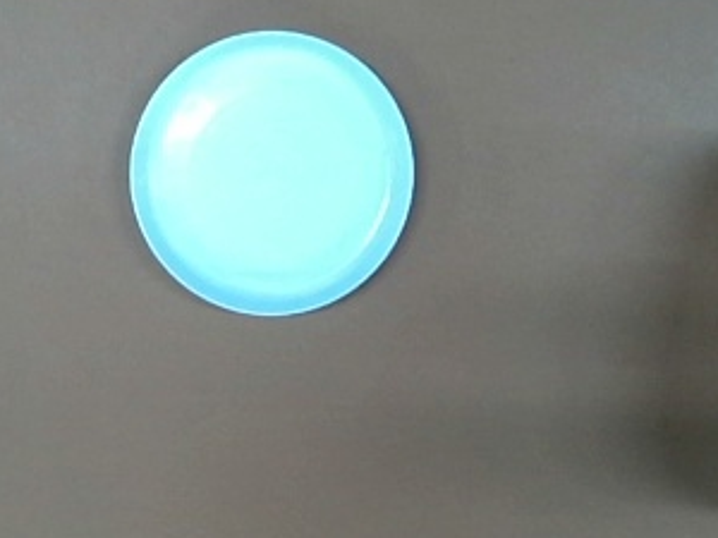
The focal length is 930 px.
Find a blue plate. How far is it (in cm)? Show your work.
Pixel: (274, 156)
Opposite edges: (130, 173), (412, 173)
Size in the image = 412 - 130 = 282 px
Real size ≈ 18.5 cm
Distance from the camera = focal length · real size / size in the image = 930 · 18.5 / 282 = 61.0 cm
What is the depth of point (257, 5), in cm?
61.2
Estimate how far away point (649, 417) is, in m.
0.632
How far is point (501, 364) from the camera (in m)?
0.632
